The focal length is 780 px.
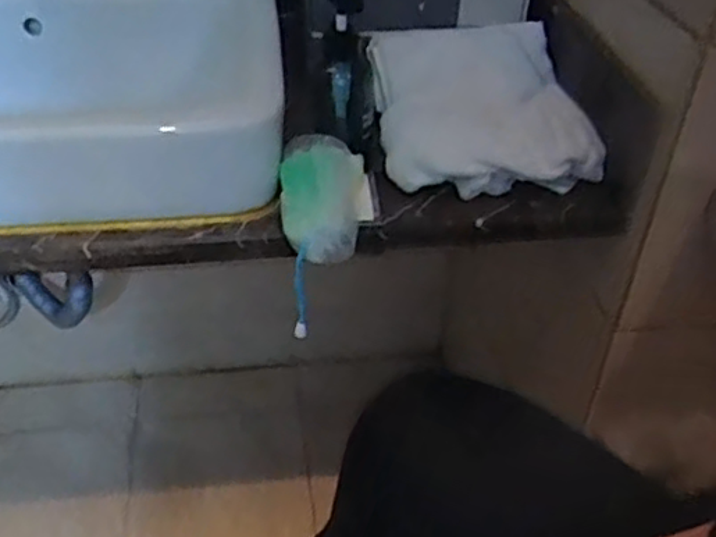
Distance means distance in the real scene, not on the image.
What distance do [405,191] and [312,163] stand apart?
95mm

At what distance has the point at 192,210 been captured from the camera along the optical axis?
72.3 cm

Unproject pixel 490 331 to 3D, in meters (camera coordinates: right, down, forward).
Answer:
(0.233, 0.112, 1.391)

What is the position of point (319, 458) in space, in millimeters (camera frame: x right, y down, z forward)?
(-74, 357, 1462)

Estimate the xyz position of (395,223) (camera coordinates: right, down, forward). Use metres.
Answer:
(0.034, -0.041, 0.714)

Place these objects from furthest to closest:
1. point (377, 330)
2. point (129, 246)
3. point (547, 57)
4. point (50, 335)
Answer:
point (377, 330) → point (50, 335) → point (547, 57) → point (129, 246)

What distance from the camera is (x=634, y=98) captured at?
29.10 inches

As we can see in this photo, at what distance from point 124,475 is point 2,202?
79.7cm

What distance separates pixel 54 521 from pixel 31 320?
332 millimetres

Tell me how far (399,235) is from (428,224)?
2.8cm

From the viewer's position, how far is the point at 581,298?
1.274 metres

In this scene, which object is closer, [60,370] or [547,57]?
[547,57]

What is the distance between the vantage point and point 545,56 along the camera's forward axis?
2.761ft

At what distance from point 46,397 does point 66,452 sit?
0.112 metres

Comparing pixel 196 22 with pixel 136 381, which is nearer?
pixel 196 22

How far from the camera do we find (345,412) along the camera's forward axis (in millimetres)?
1489

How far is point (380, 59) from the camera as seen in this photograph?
2.727 feet

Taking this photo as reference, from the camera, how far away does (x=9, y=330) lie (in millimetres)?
1322

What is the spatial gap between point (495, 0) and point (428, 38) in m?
0.081

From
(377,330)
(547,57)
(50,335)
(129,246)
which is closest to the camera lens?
(129,246)

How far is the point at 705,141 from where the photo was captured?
727 mm

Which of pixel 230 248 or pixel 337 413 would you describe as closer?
pixel 230 248

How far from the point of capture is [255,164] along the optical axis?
2.269 feet
